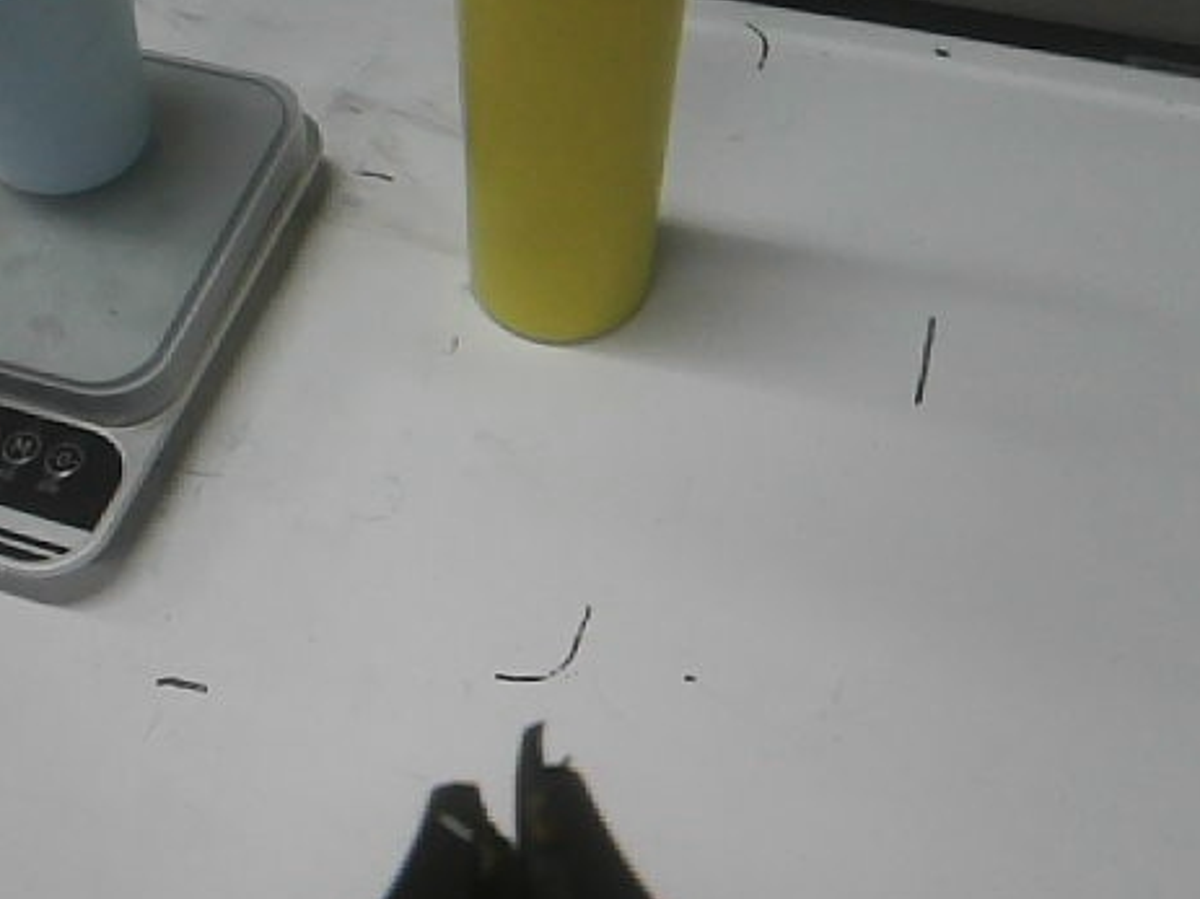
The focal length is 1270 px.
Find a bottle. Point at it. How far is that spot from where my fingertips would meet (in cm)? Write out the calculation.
Where the fingertips would meet: pixel (520, 879), depth: about 11.7 cm
Bottle: pixel (574, 22), depth: about 32.9 cm
Ahead = object depth - fingertip depth = 32.9 - 11.7 = 21.2 cm
Right of the fingertips: about 1.9 cm
Down from the fingertips: about -16.2 cm
Total distance = sqrt(ahead^2 + right^2 + down^2) = sqrt(21.2^2 + 1.9^2 + (-16.2)^2) = 26.7 cm
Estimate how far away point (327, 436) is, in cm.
41.7
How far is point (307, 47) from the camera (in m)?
0.52
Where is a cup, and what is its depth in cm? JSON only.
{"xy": [19, 34], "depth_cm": 35.7}
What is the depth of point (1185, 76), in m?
0.50
